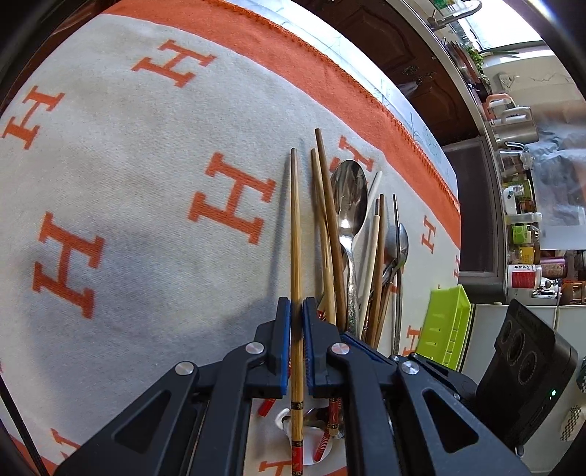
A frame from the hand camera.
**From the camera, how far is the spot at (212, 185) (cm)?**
12.0 cm

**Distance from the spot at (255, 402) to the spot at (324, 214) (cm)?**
14.2 cm

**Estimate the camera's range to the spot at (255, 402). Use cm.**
12.8 cm

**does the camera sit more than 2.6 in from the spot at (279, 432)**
yes

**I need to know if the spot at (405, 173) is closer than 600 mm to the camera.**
yes

